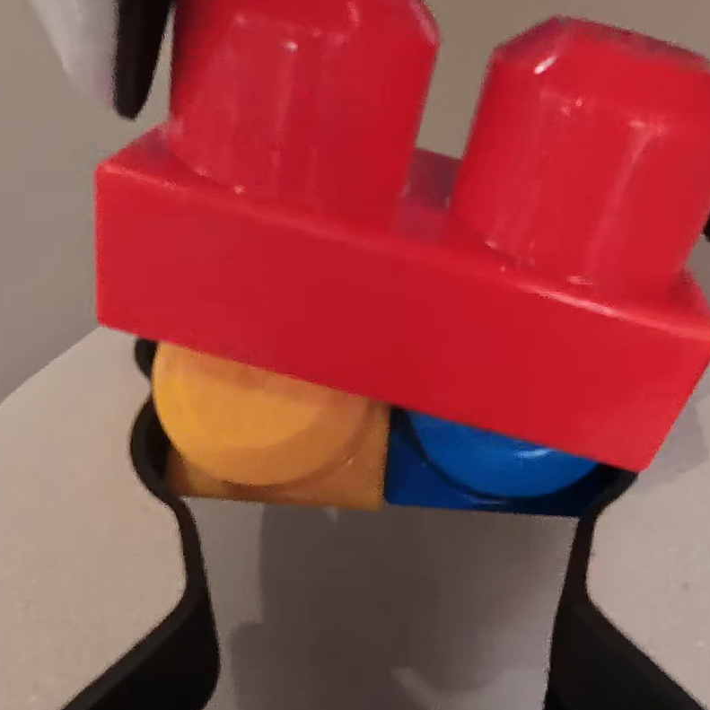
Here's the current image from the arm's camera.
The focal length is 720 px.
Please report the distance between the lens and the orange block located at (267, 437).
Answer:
3.3 in
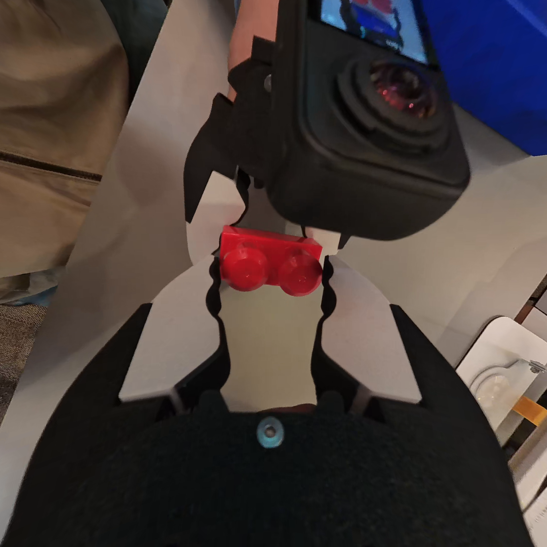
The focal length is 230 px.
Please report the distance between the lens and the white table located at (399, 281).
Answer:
12.2 in
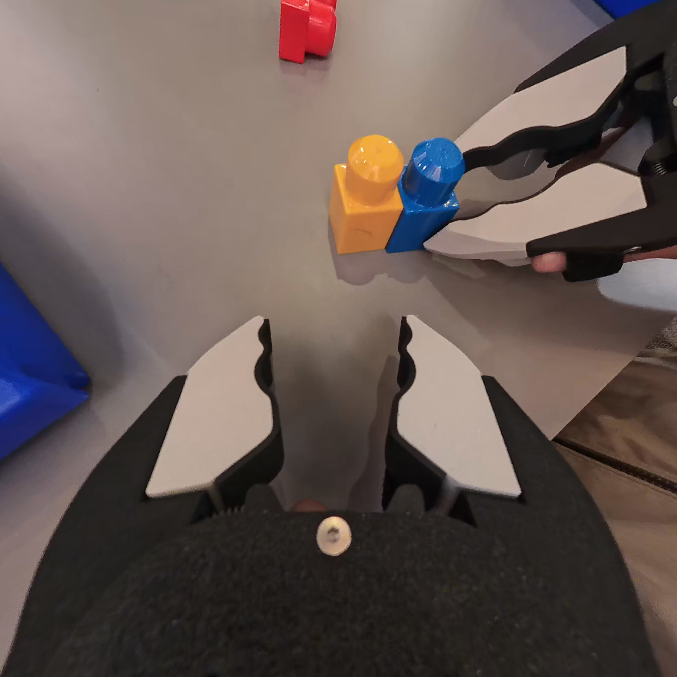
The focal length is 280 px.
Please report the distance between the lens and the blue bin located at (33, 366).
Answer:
4.0 in
